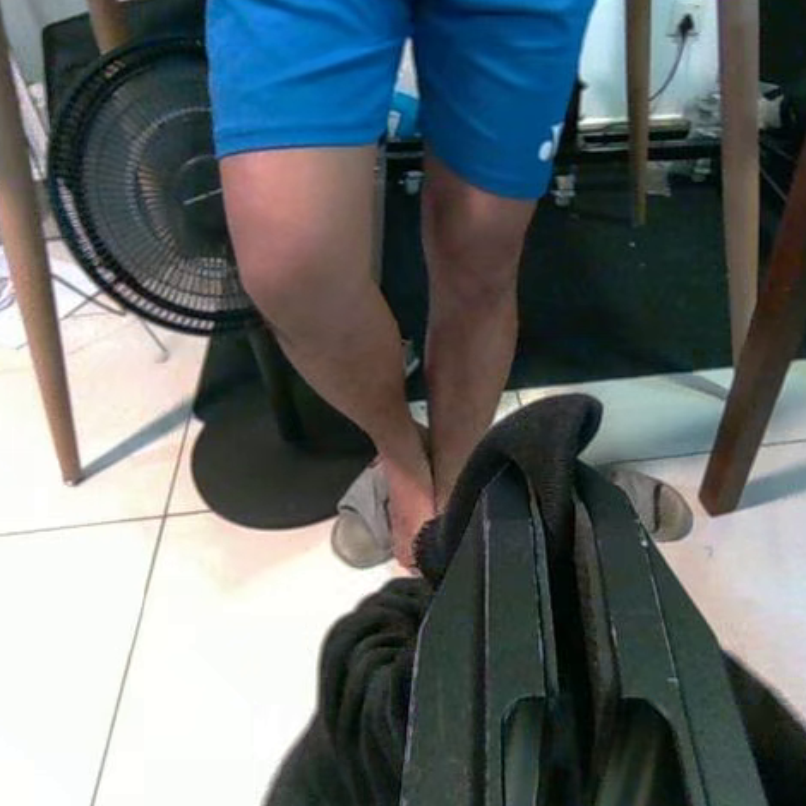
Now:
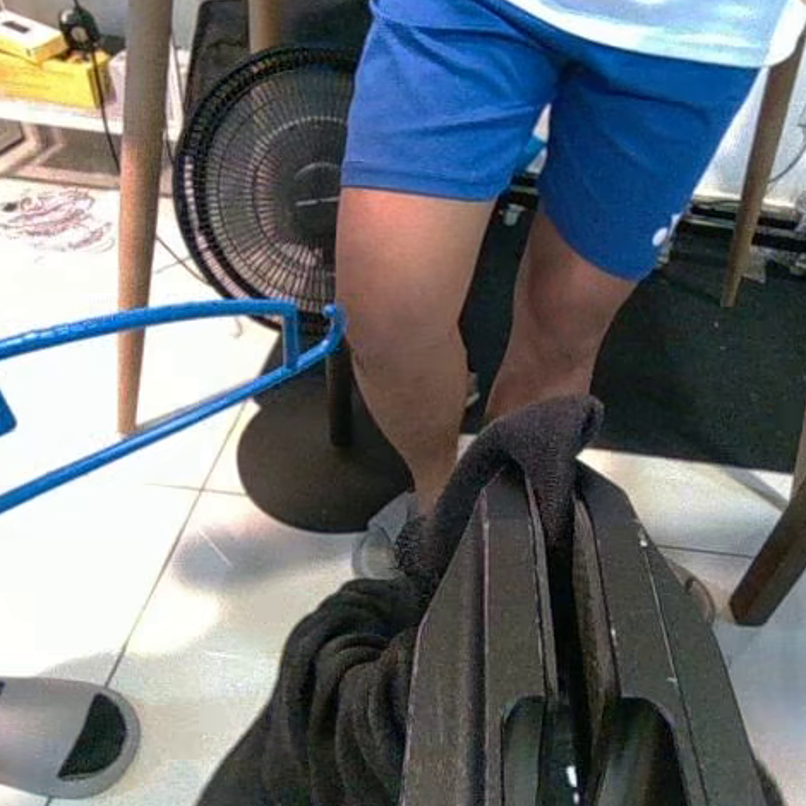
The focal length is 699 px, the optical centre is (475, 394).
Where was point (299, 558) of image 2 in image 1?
[276, 560]
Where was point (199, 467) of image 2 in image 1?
[157, 494]
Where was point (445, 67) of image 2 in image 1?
[292, 13]
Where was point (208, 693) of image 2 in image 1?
[216, 708]
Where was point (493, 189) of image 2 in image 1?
[372, 131]
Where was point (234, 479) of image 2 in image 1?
[194, 498]
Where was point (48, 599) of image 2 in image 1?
[31, 660]
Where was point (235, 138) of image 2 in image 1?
[106, 149]
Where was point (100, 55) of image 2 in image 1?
out of view
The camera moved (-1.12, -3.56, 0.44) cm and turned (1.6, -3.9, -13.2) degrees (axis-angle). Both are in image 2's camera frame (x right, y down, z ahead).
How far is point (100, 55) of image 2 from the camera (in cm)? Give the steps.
Match in image 1: out of view, so can't triangulate
Depth by eye ≈ 145.6 cm
